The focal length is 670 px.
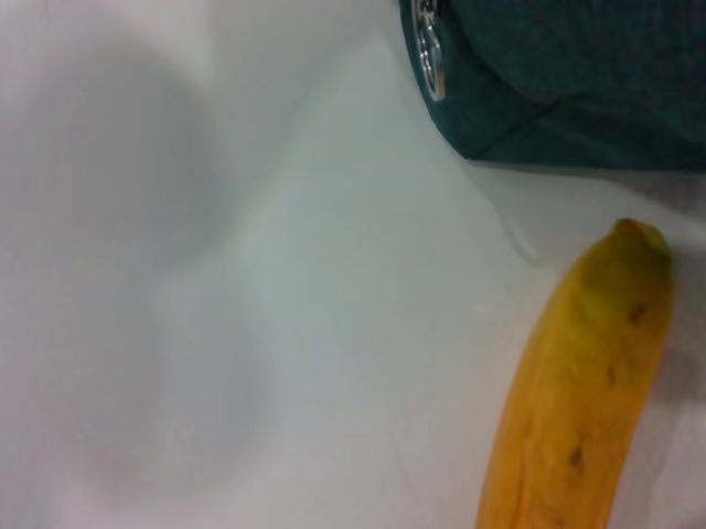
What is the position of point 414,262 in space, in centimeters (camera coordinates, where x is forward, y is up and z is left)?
(24.5, 0.1, -2.0)

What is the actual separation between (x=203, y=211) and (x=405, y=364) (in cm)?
9.7

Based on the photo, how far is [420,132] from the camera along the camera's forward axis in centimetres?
25.7

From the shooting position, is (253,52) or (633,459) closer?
(633,459)

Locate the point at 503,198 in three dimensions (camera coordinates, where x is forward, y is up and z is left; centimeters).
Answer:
(24.7, 2.5, -5.3)

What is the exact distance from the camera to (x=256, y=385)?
0.238 m

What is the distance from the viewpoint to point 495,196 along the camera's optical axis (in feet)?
0.812

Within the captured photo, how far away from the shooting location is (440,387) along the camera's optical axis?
233 millimetres

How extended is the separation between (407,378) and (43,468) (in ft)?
0.430

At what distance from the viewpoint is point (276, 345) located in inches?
9.51

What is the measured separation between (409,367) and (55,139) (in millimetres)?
168

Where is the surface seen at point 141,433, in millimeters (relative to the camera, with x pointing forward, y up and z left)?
(237, -59, 77)

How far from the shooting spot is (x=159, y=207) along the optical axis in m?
0.259

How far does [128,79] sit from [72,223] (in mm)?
64

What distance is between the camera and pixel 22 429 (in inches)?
9.45

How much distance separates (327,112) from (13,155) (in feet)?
0.416

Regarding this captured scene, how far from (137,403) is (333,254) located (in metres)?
0.088

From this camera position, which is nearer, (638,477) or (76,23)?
(638,477)

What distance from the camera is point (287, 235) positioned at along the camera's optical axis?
252 millimetres

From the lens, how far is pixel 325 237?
0.250m
